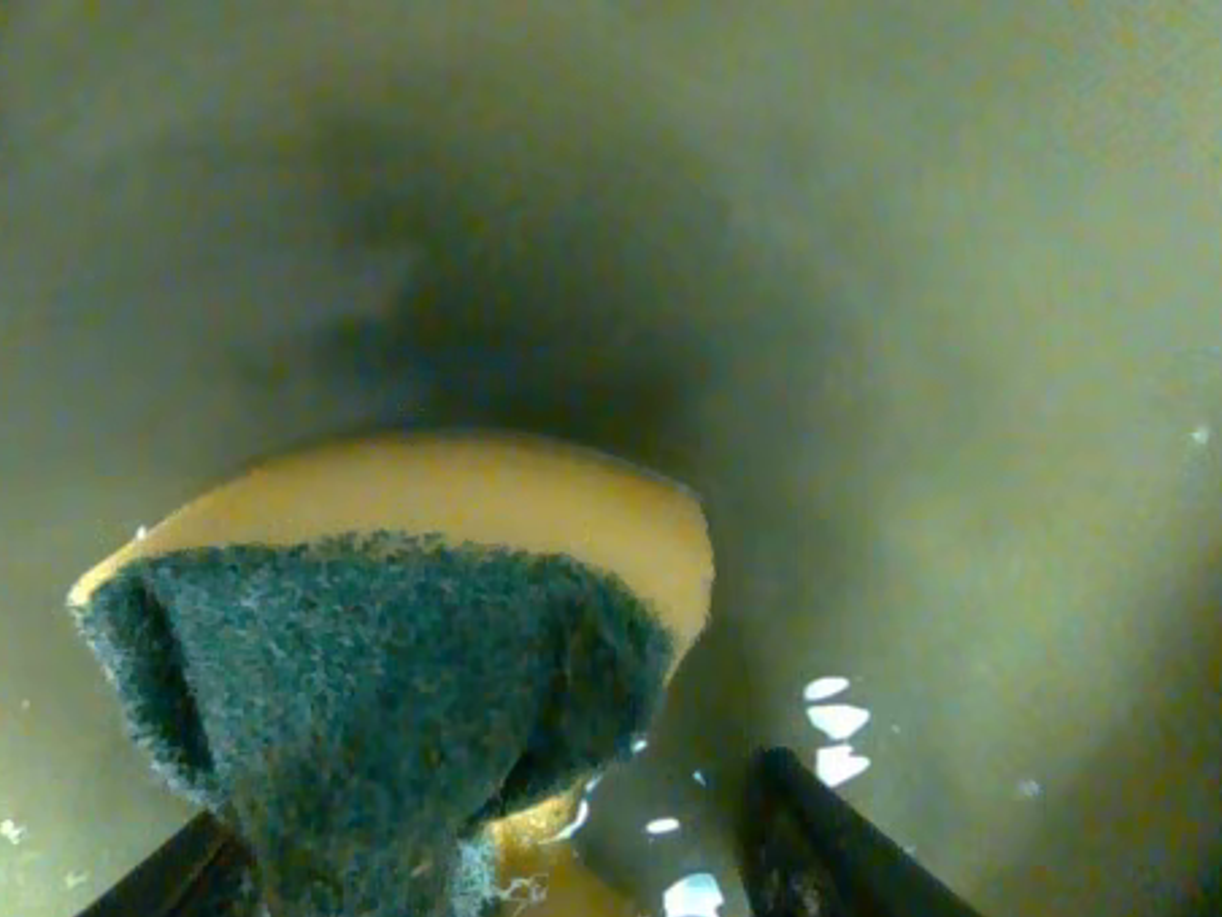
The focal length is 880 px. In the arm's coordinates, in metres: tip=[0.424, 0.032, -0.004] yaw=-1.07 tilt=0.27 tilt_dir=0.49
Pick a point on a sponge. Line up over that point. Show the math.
Sponge: at (393, 634)
Where the gripper would land: (522, 799)
Gap right in the image ≈ -0.009 m
Gap up in the image ≈ 0.028 m
Image right, in the arm's axes = (cos(yaw), sin(yaw)) = (cos(-1.07), sin(-1.07)) = (0.480, -0.877)
Image up, in the arm's axes = (-sin(yaw), cos(yaw)) = (0.877, 0.480)
Move = gap right · image right + gap up · image up = -0.009 · (0.480, -0.877) + 0.028 · (0.877, 0.480) = (0.020, 0.021) m
Target = tip + move = (0.424, 0.032) + (0.020, 0.021) = (0.444, 0.053) m
Distance to move = √(0.020² + 0.021²) = 0.029 m
Lined up already (within 0.02 m)? 0.029 ≥ 0.02, so no
